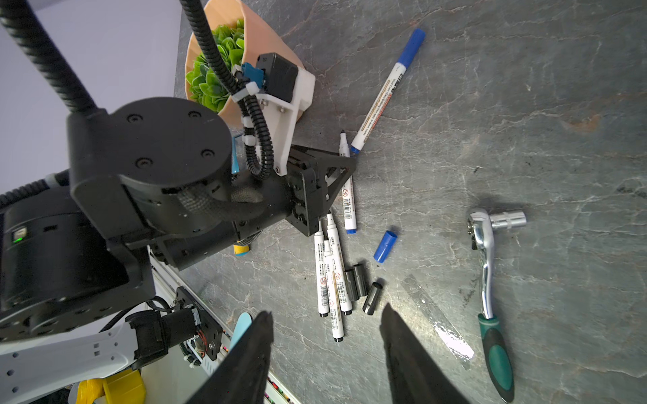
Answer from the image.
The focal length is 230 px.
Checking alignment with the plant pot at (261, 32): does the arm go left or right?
The plant pot? left.
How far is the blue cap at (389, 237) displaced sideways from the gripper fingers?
2.8 inches right or so.
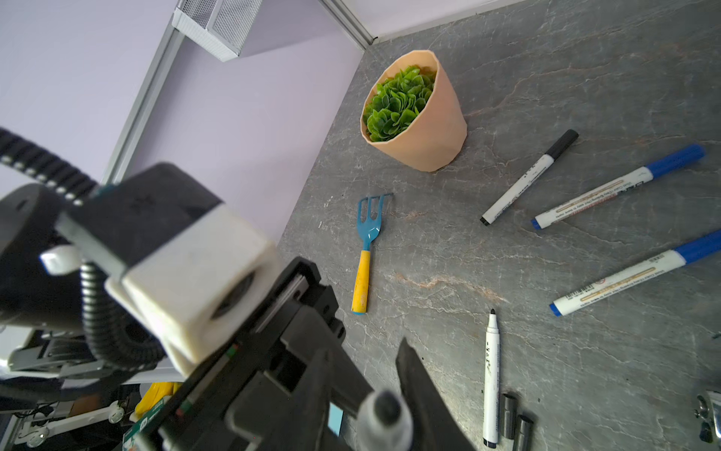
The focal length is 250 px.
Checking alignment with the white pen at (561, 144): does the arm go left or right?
The white pen at (561, 144)? right.
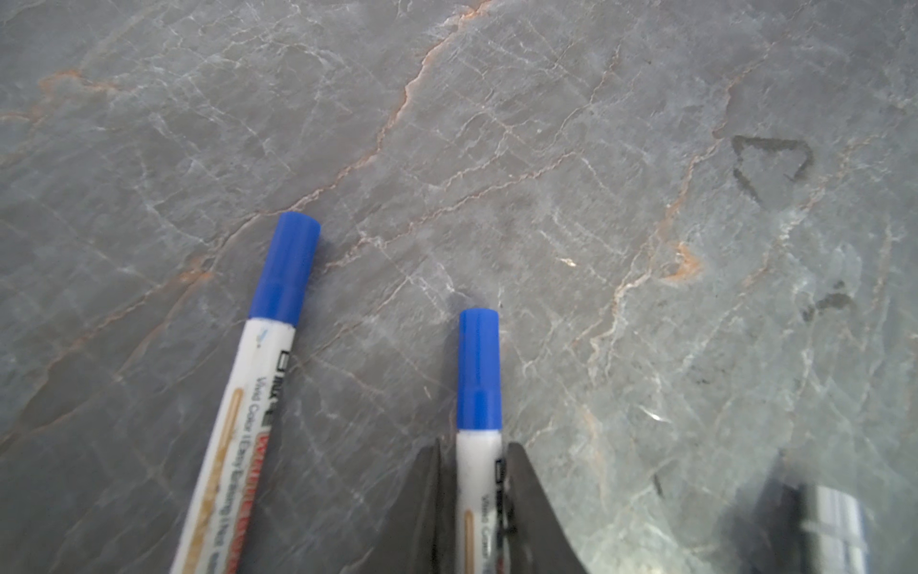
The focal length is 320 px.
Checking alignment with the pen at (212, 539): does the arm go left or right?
The pen at (212, 539)? left.
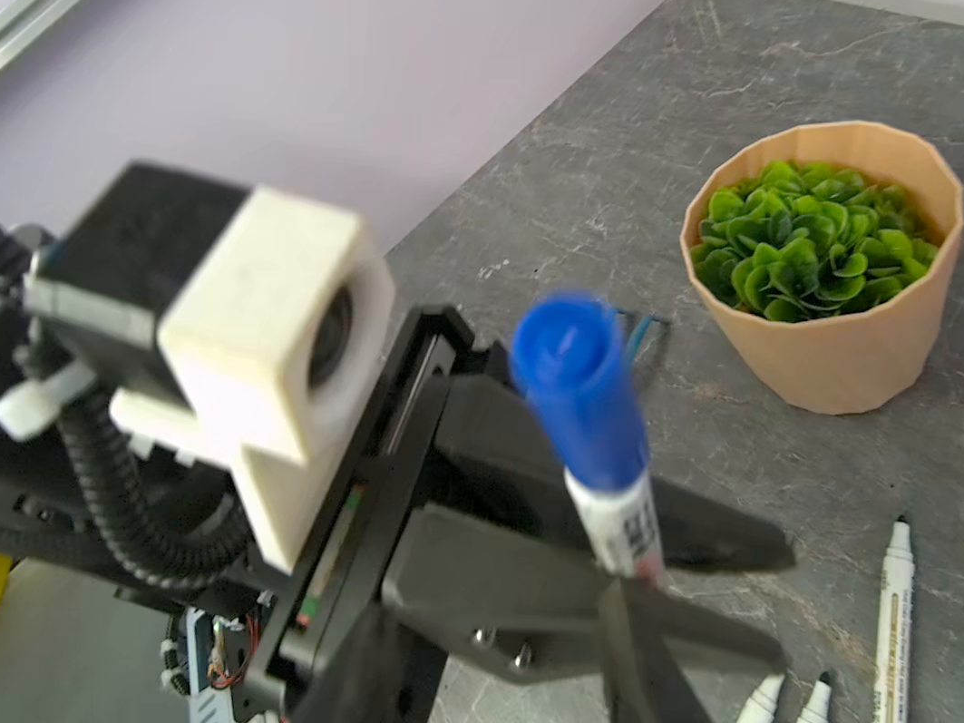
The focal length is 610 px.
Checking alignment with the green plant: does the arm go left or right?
The green plant? right.
